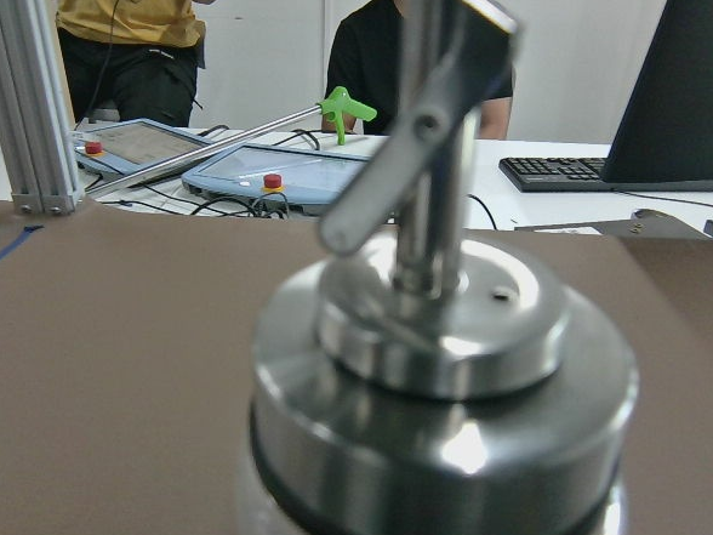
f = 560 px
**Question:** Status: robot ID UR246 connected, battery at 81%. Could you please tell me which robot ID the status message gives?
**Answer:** The status message gives the robot ID as UR246.

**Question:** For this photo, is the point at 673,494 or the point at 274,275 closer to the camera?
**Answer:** The point at 673,494 is closer.

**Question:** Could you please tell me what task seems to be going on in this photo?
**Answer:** The camera is close to a shiny metal object with a lever on a tabletop, perhaps to handle it, but the exact task isn't clear.

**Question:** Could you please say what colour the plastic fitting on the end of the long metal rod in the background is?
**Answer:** The plastic fitting on the end of the rod is bright green.

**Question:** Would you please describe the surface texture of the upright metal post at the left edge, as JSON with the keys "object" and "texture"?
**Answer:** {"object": "upright metal post", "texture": "lengthwise grooves"}

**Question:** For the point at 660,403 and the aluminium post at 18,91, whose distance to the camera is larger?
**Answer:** My answer is the aluminium post at 18,91.

